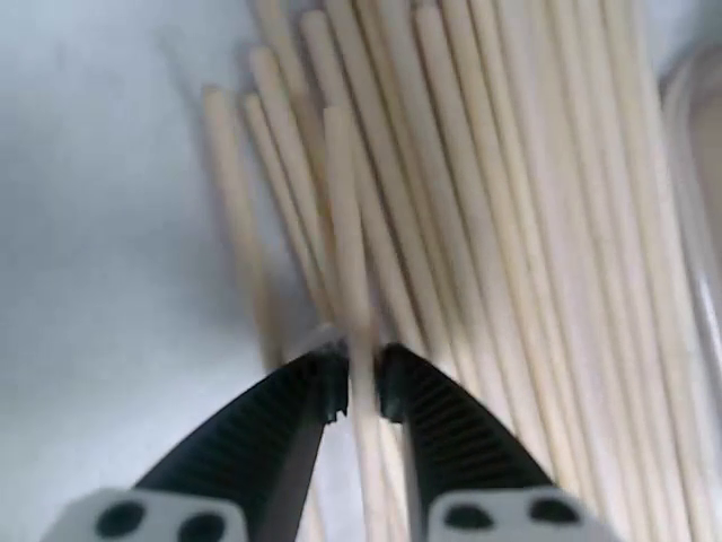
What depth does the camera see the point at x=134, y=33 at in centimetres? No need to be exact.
Approx. 11 cm.
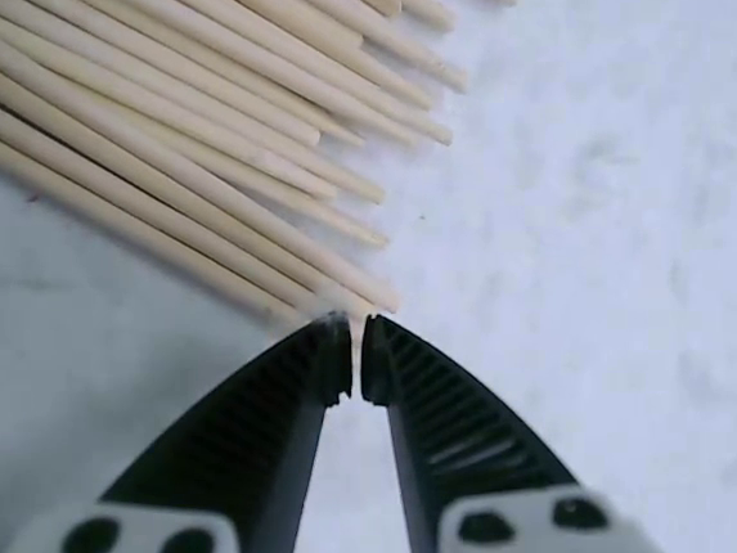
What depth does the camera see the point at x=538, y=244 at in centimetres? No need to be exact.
Approx. 18 cm.
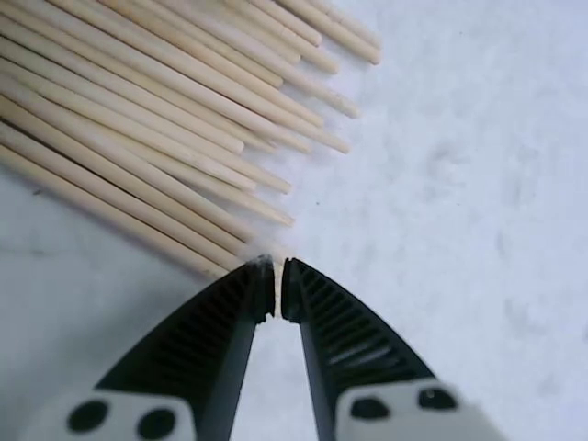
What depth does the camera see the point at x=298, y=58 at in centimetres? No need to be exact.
Approx. 16 cm.
